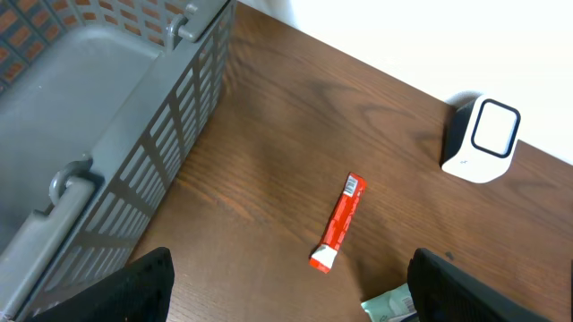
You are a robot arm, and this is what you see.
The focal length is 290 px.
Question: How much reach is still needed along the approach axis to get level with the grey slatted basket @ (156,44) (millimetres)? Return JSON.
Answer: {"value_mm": 383}

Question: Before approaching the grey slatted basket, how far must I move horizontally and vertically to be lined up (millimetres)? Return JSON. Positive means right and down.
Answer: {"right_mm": -194, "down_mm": -40}

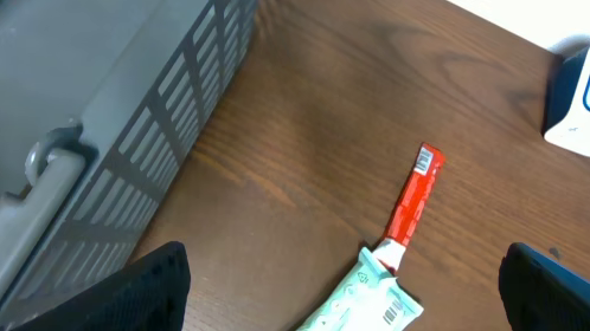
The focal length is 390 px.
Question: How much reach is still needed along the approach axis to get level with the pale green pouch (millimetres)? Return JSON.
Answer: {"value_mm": 182}

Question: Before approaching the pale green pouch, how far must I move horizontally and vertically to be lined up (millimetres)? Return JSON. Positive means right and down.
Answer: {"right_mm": 27, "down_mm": 247}

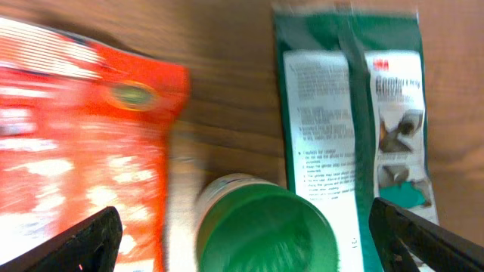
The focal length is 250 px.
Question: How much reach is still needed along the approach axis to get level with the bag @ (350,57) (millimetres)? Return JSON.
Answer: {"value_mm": 140}

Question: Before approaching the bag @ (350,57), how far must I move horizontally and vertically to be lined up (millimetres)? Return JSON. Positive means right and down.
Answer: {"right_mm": 91, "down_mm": -45}

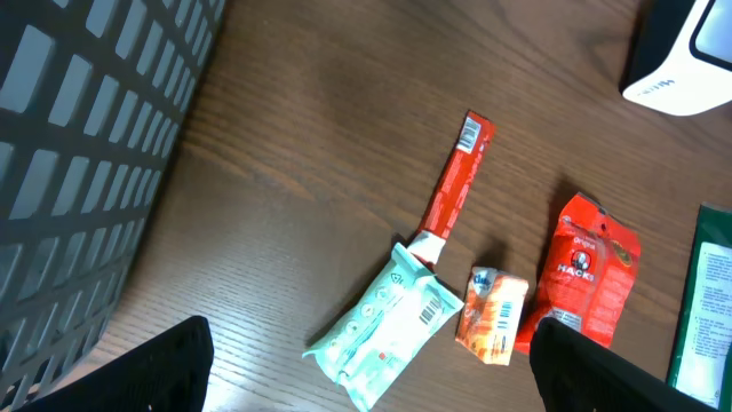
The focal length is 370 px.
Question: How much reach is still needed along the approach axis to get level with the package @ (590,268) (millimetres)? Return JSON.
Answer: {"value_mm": 203}

